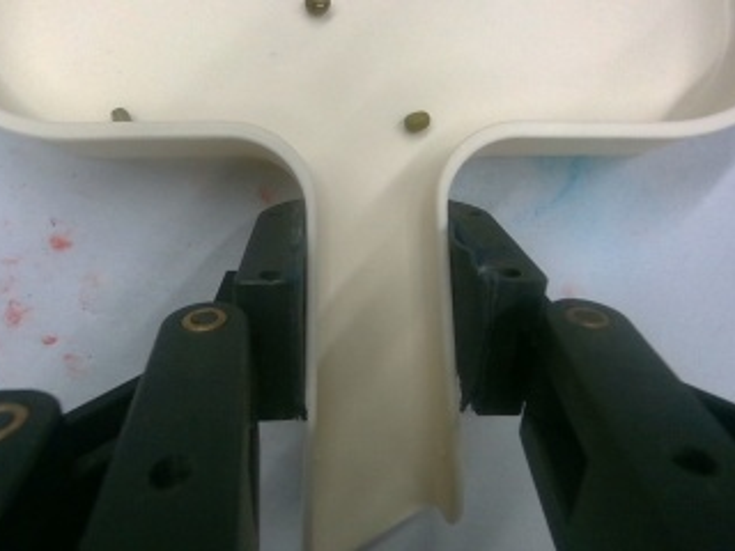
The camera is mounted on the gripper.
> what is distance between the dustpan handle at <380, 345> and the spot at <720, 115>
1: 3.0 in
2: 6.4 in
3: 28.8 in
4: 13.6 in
1
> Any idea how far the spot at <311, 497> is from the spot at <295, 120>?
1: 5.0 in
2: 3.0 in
2
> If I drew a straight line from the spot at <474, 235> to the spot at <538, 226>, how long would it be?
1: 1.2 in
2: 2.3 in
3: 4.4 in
1
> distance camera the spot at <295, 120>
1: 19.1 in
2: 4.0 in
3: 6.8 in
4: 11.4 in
2
